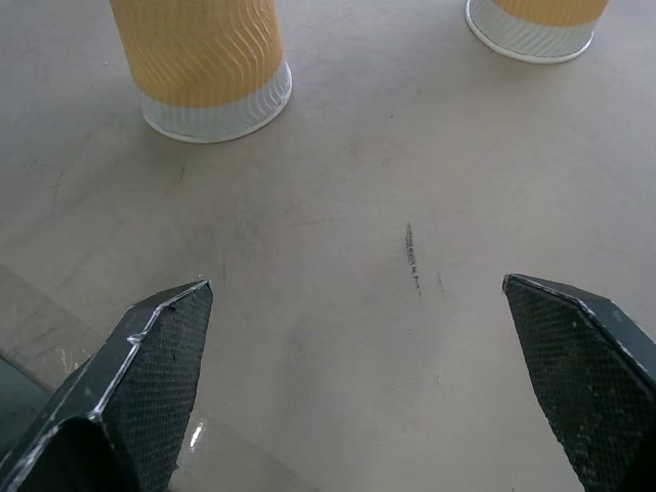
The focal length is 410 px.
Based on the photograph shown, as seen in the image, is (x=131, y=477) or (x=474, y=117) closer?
(x=131, y=477)

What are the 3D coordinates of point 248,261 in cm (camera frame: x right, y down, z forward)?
(-2.9, 0.6, 15.8)

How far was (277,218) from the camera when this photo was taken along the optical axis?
0.547 feet

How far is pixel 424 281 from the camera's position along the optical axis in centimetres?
15.8

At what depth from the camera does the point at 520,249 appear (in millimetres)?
165

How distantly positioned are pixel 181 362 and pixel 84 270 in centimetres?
9.7

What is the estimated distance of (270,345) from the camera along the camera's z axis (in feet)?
0.47

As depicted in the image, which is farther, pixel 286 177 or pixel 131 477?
pixel 286 177

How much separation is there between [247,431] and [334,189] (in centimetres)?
10.0

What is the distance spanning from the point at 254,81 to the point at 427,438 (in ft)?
0.51

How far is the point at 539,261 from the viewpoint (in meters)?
0.16

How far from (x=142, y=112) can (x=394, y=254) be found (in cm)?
13.2

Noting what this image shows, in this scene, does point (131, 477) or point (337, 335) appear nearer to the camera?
point (131, 477)

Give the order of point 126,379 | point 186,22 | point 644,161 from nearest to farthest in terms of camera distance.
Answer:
point 126,379
point 186,22
point 644,161

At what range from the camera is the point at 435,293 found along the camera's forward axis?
6.12 inches

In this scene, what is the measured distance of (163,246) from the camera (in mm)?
159

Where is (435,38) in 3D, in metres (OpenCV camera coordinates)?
(0.063, -0.117, 0.223)

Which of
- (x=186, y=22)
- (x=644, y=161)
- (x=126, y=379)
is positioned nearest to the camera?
(x=126, y=379)

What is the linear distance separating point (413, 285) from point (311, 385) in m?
0.05

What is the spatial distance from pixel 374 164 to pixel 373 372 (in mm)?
90

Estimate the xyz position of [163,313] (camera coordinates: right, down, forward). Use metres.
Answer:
(-0.030, 0.012, 0.074)

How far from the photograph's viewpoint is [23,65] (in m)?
0.20

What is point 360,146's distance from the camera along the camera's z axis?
185mm
